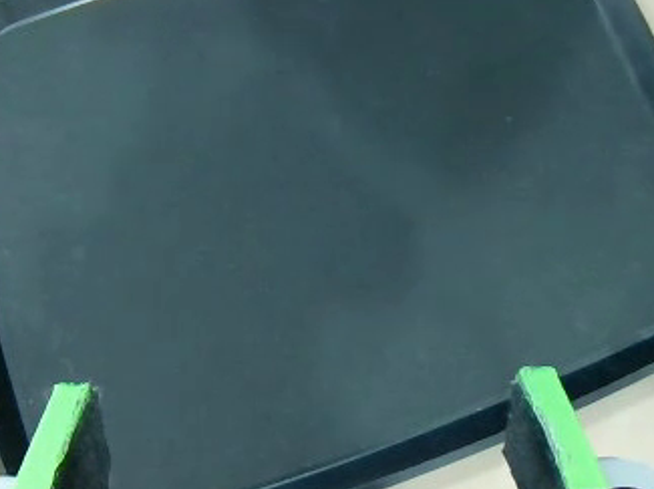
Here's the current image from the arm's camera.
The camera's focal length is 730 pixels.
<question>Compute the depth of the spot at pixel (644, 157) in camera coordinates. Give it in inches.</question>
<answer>12.7in</answer>
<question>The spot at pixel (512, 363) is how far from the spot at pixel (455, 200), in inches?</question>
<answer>3.0in</answer>
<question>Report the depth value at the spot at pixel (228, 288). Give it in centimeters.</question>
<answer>30.4cm</answer>
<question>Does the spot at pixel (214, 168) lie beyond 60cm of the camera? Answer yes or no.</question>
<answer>no</answer>
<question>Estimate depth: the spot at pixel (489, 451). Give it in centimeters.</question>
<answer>30.0cm</answer>
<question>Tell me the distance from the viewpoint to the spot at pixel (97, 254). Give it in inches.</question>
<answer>12.0in</answer>
